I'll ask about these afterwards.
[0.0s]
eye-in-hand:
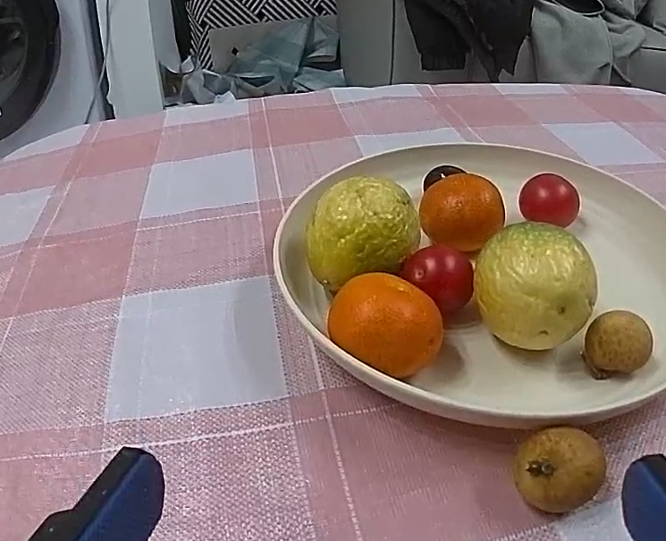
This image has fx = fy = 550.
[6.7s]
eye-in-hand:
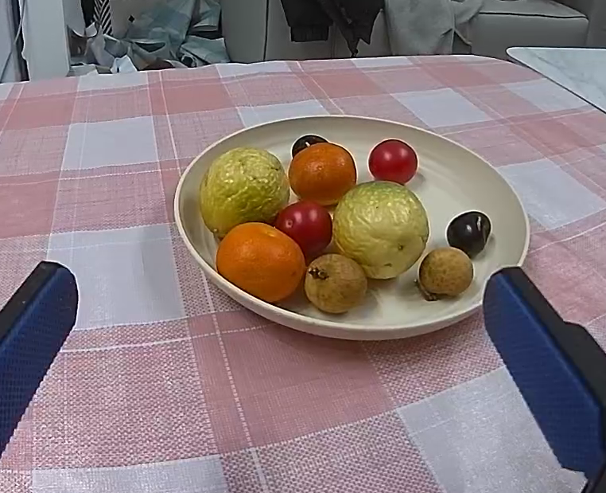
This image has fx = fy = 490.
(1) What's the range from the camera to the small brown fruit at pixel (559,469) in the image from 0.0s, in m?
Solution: Approximately 0.162 m.
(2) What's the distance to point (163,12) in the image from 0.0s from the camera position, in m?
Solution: Estimated at 1.460 m.
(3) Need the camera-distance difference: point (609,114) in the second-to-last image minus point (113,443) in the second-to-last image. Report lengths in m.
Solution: The gap is 0.289 m.
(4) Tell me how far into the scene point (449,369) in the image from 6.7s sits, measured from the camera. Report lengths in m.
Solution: That's 0.245 m.
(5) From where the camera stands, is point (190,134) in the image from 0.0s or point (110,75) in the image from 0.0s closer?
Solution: point (190,134) in the image from 0.0s
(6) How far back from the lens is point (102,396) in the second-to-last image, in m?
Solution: About 0.232 m.
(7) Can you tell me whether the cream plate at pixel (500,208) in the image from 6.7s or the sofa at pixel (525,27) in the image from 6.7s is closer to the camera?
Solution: It looks like the cream plate is nearer.
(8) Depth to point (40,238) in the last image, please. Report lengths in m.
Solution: About 0.297 m from the camera.
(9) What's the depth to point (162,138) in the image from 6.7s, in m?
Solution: 0.417 m.
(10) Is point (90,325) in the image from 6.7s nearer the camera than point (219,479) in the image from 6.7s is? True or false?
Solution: False
